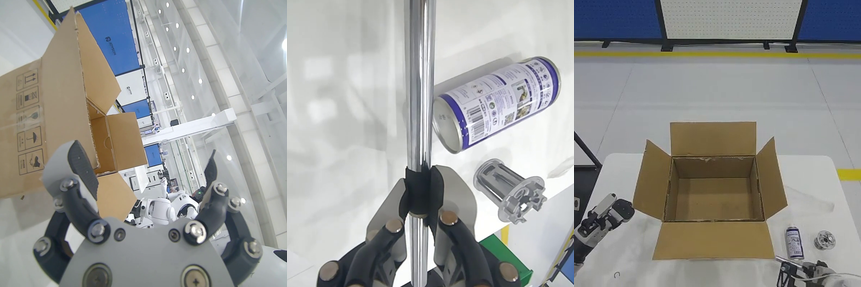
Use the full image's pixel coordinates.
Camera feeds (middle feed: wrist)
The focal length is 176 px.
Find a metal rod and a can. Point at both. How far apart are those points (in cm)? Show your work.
Metal rod: at (420, 70), depth: about 9.0 cm
Can: at (496, 103), depth: about 11.9 cm
Difference across the image: about 5.2 cm
Depth difference = 11.9 - 9.0 = 2.9 cm
Total distance = sqrt(difference across the image^2 + depth difference^2) = sqrt(5.2^2 + 2.9^2) = 6.0 cm
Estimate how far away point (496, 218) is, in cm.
28.5
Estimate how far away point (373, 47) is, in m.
0.110
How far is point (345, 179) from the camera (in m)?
0.152
